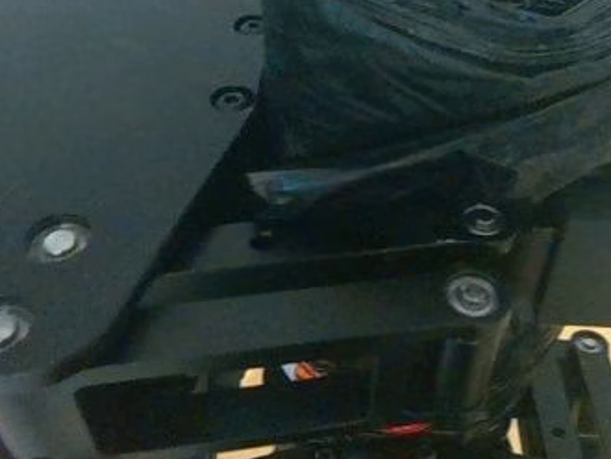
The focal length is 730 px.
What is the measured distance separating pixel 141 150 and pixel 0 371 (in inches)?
1.00

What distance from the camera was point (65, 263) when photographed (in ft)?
0.213

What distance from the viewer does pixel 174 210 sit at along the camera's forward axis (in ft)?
0.225

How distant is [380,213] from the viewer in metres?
0.086

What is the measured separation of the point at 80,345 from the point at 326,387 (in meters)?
0.038

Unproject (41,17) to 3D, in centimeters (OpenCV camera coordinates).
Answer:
(-3.3, -2.6, 8.9)

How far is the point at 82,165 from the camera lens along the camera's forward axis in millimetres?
72

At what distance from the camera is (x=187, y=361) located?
7.0 centimetres

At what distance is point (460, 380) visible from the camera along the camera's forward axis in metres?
0.084

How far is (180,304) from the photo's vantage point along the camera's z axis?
0.073m

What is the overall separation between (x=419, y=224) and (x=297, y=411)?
0.087 feet

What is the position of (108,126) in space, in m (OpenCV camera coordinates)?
(-0.020, -0.011, 0.076)

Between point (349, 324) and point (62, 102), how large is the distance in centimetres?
3.9

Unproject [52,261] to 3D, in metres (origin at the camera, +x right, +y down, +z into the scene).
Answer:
(-0.022, 0.003, 0.065)

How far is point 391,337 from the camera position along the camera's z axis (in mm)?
77

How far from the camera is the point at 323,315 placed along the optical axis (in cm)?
7.8
